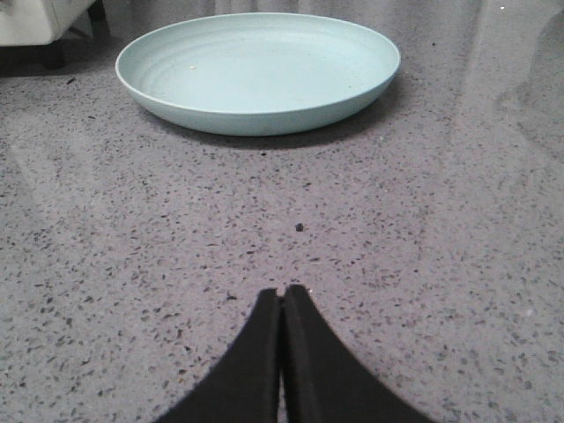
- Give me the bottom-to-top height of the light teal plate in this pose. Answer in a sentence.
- It's 2.7 cm tall.
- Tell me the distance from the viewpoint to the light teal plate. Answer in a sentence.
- That's 33.7 cm.
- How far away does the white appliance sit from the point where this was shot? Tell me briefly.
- Estimated at 31.4 cm.
